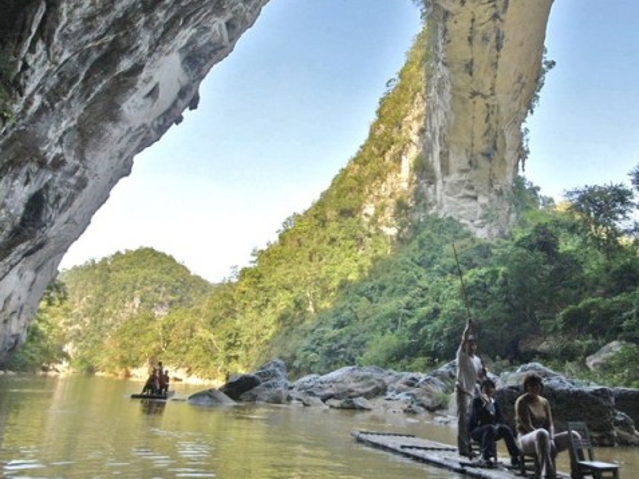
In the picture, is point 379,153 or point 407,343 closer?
point 407,343

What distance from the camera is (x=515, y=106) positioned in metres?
46.2

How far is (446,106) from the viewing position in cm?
4644

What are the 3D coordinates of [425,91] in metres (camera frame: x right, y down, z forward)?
(8.53, -11.90, 52.00)

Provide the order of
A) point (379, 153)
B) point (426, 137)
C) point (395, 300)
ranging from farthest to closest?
1. point (379, 153)
2. point (426, 137)
3. point (395, 300)

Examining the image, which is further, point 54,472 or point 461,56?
point 461,56

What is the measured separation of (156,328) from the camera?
7512 cm

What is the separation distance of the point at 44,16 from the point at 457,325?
23.6 m

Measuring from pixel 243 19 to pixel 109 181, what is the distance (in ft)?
26.6

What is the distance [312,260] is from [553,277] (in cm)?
2866

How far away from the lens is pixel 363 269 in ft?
167

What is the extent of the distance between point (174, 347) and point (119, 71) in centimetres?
5614

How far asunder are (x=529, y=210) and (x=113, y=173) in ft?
108

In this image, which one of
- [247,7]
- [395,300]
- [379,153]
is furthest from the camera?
[379,153]

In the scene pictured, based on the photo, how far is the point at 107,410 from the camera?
15243mm

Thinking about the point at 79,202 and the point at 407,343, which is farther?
the point at 407,343

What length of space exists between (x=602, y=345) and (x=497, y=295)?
20.1 ft

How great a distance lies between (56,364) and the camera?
76436mm

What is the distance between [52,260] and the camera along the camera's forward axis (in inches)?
1181

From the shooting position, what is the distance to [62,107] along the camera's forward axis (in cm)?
1595

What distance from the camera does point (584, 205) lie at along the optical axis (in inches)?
1247

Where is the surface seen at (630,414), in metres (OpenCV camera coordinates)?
(6.16, 3.46, 12.93)

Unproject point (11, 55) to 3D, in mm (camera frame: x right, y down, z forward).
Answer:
(-5684, -3410, 12195)
